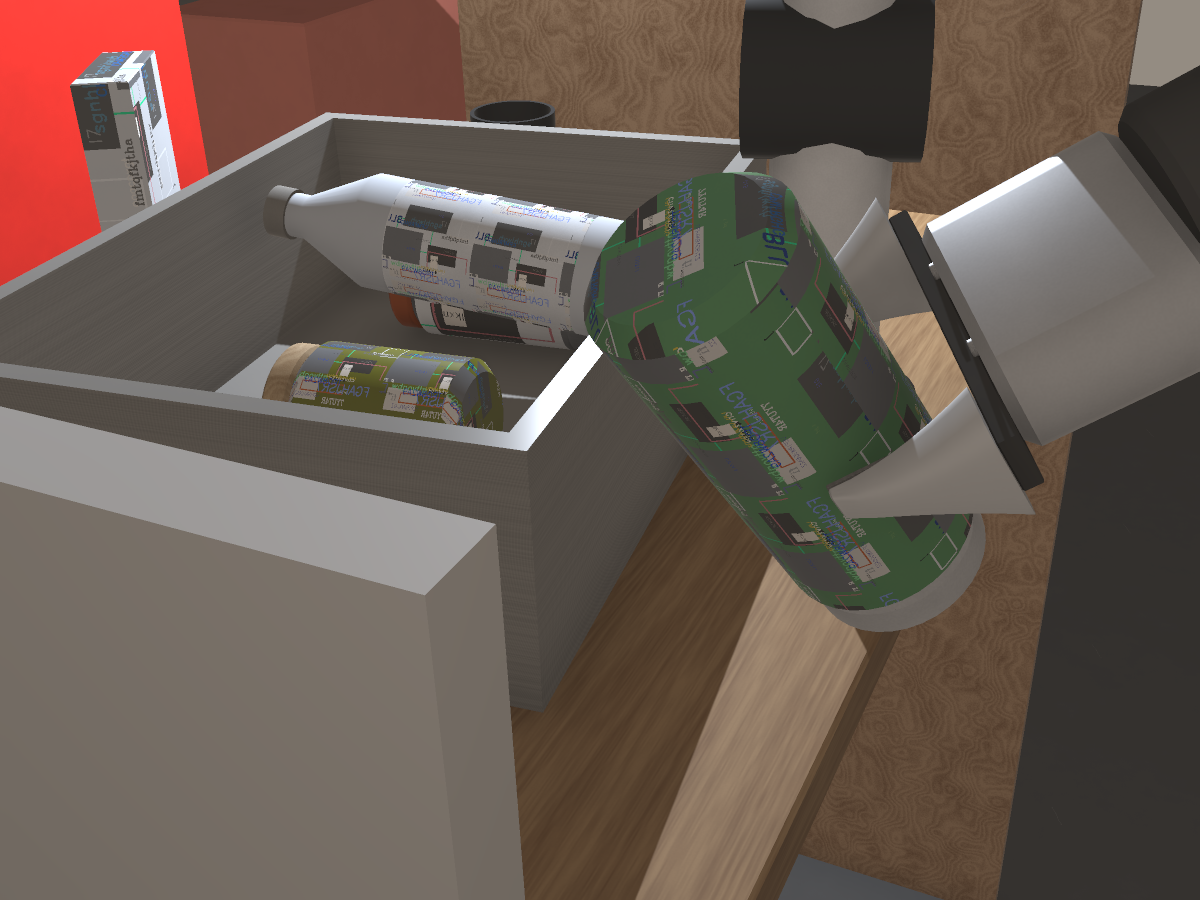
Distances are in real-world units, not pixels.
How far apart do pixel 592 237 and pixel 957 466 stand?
1.371ft

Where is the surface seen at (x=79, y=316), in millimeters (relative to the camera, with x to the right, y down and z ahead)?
(-262, -67, 673)

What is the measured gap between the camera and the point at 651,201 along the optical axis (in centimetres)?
35.8

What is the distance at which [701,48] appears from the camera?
4.020 ft

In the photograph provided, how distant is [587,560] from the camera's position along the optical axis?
0.57 meters

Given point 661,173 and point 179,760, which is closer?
point 179,760

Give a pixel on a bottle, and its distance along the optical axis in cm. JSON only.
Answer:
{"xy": [451, 245], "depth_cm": 73.7}

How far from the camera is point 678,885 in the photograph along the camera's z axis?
456 millimetres

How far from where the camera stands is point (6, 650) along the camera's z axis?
0.24 metres

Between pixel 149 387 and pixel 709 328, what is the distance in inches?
11.64

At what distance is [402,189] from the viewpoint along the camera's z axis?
75.5 centimetres

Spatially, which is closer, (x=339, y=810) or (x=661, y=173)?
(x=339, y=810)

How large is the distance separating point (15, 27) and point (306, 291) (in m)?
0.45

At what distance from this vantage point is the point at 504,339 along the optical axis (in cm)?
82.8

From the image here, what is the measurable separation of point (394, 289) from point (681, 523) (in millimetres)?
231

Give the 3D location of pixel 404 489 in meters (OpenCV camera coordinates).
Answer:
(-0.074, 0.015, 0.506)

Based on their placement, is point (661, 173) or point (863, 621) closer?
point (863, 621)

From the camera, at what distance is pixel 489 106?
1.06 metres
